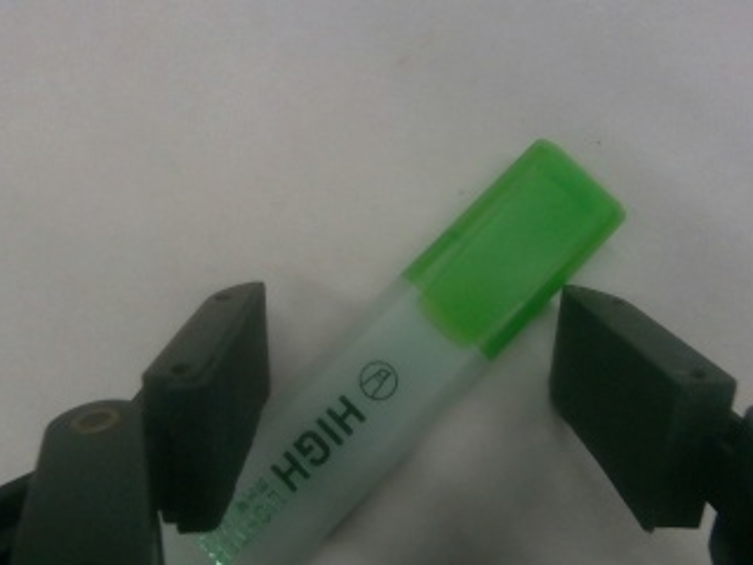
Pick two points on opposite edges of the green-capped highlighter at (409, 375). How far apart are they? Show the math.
Real size: about 2.2 cm
Endpoints: (358, 326), (442, 406)
Apparent size = sqrt((442 - 358)^2 + (406 - 326)^2) = 116 px
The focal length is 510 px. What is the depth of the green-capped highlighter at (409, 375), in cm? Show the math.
Depth = focal length * real size / apparent size = 510 * 2.2 / 116 = 9.7 cm
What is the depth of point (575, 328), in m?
0.084
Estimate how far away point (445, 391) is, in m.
0.096
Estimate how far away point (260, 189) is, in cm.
11.5
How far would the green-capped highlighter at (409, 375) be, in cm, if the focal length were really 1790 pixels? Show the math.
Depth = focal length * real size / apparent size = 1790 * 2.2 / 116 = 33.9 cm
